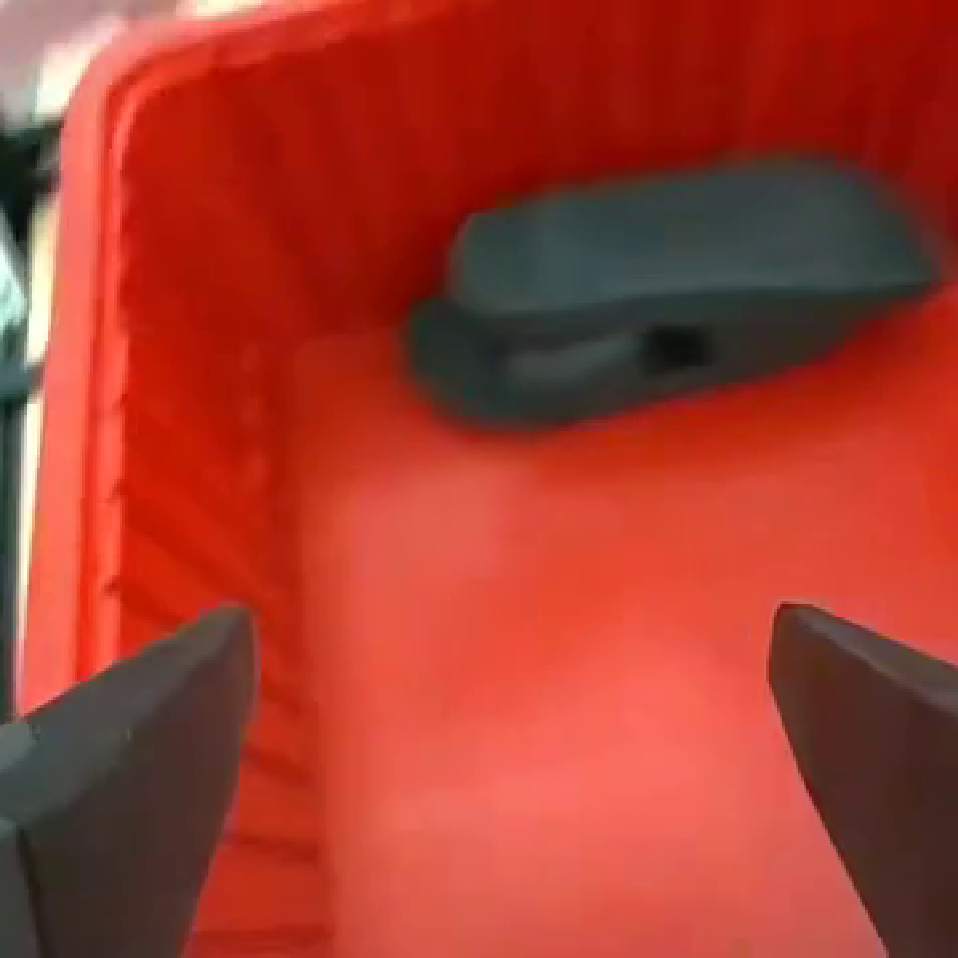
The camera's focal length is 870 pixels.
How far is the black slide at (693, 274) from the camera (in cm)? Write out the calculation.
Real size ≈ 24.7 cm
Endpoints: (412, 344), (913, 221)
Size in pixels = sqrt((913 - 412)^2 + (344 - 221)^2) = 516 px
Depth = focal length * real size / size in pixels = 870 * 24.7 / 516 = 41.6 cm
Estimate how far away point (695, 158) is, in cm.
42.9
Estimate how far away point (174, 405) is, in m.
0.323
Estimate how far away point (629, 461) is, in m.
0.443
